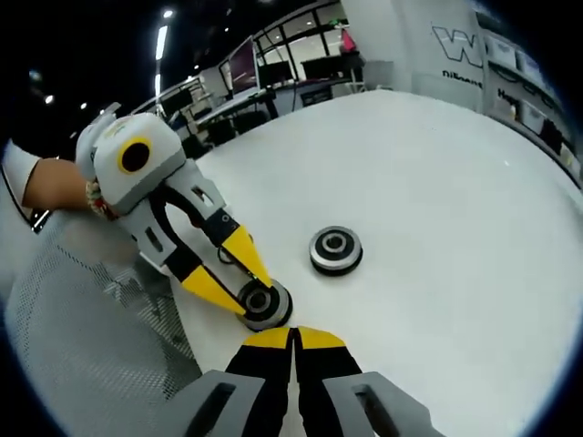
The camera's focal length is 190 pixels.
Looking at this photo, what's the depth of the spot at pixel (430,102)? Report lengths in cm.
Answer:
About 52.6 cm
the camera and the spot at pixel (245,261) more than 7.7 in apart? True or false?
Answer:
False
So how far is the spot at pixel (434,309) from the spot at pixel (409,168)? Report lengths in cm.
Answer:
About 20.1 cm
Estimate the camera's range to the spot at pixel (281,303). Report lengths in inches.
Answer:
About 5.1 in
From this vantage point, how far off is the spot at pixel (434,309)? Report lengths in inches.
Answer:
About 4.3 in
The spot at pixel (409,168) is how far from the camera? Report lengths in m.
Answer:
About 0.230 m
